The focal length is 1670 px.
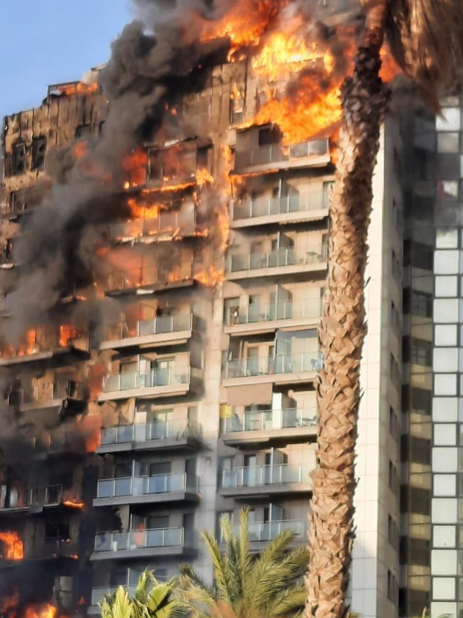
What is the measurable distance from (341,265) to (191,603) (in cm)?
3523

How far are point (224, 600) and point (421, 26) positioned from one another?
30646 mm

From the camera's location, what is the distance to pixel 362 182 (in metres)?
23.3

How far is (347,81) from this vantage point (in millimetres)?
24596

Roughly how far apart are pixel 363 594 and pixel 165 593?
4153 centimetres

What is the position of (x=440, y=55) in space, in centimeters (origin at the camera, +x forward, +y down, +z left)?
(2453, -373, -307)

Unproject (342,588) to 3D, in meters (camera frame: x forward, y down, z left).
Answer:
(21.95, 3.67, -1.46)

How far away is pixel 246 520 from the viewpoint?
2268 inches

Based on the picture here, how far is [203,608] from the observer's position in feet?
205

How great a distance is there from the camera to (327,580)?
21677 millimetres

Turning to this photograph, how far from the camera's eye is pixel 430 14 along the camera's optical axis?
24.3 m

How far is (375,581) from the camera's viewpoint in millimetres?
79119

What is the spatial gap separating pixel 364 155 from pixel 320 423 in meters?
3.86

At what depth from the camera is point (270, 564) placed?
5267 cm

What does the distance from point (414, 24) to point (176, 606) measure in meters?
20.3

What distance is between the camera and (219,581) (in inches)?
2060

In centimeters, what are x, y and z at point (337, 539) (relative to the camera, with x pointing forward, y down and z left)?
(2172, 299, -138)
